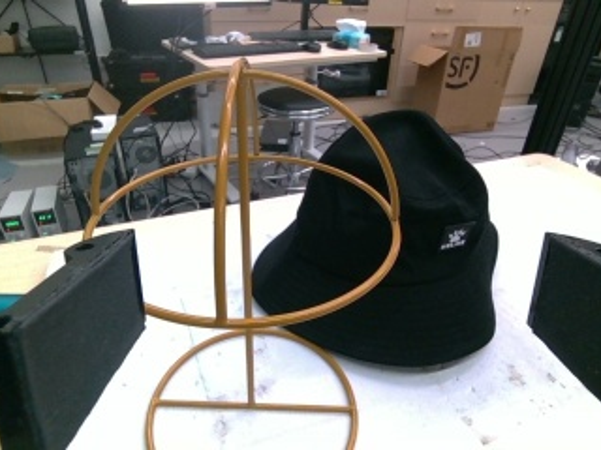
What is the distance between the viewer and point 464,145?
2.638 metres

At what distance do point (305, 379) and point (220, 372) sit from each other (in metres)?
0.072

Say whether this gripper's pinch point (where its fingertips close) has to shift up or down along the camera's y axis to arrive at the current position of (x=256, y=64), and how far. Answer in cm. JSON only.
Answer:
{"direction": "up", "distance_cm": 58.6}

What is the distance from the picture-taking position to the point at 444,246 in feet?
1.161

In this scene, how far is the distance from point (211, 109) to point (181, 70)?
37.21 inches

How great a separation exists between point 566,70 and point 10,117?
99.98 inches

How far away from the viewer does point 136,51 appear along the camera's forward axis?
2.731 meters

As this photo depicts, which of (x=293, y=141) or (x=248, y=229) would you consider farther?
(x=293, y=141)

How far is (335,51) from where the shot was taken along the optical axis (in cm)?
166.8

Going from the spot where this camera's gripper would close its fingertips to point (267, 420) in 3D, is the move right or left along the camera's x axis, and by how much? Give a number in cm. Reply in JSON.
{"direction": "left", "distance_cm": 3.3}

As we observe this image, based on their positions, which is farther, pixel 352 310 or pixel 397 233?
pixel 352 310

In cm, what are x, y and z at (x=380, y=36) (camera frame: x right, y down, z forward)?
(52.3, -123.8, 267.1)

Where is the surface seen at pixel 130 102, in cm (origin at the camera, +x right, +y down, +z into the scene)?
(-112.3, -81.3, 267.0)

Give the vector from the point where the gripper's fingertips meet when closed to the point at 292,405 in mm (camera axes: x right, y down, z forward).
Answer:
(-15, 134, 204)

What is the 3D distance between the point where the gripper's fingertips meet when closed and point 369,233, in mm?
245

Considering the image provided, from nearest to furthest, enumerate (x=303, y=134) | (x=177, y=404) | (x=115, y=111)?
1. (x=177, y=404)
2. (x=303, y=134)
3. (x=115, y=111)

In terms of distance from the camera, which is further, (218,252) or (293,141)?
(293,141)

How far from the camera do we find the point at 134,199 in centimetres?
170.1

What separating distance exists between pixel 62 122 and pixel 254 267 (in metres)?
2.248

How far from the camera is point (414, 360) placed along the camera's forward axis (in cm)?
34.3

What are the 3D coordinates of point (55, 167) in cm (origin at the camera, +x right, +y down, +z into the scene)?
(-130.8, -30.6, 214.7)

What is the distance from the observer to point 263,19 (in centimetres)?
238.5

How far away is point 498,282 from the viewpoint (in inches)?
18.04

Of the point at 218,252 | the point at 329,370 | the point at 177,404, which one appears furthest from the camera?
the point at 329,370

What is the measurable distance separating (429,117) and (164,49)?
273.2cm

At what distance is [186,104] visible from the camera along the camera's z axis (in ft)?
8.775

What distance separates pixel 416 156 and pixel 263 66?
1.270 meters
